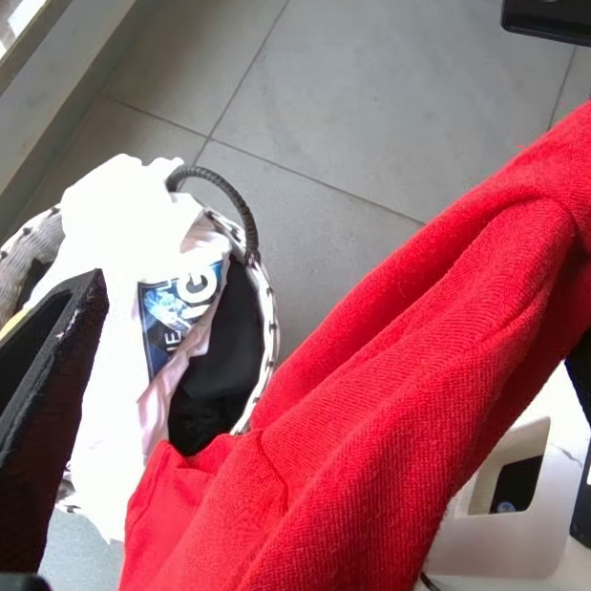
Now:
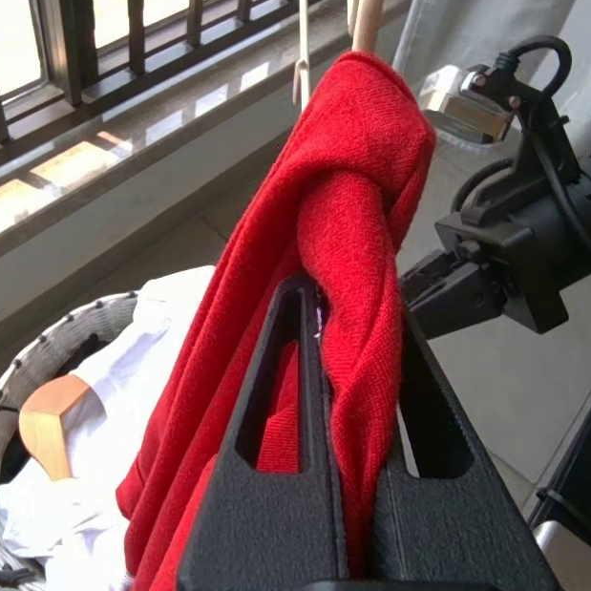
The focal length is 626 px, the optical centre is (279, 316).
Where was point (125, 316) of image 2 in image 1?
[57, 232]
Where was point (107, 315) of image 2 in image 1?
[40, 237]
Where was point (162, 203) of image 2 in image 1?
[59, 95]
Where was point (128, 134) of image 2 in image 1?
out of view
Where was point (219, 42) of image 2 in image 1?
out of view
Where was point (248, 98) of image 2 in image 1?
out of view
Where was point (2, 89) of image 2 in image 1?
out of view
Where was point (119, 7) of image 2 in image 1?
out of view
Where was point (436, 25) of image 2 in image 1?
out of view
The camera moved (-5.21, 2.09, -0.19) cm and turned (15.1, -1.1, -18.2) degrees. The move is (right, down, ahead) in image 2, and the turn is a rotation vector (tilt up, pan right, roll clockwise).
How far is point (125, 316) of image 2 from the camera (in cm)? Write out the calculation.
In image 1: (57, 232)
Lens distortion: small
Corrected for the turn = (57, 232) rotated by (-15.1, 1.1, 18.2) degrees = (84, 333)
Parallax in x = 84 − 125 = -41 px
Pixels from centre = 84 − 279 = -195 px
Depth = (focal length × move right − pixels from centre × move ahead) ÷ parallax = (626 × (-5.21) − (-195) × (-0.19)) ÷ (-41) = (-3261.46 − 37.05) ÷ (-41) = -3298.51 ÷ (-41) = 80.5 cm
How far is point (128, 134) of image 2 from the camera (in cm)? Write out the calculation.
In image 1: out of view, so can't triangulate
Depth by eye ≈ 103.8 cm
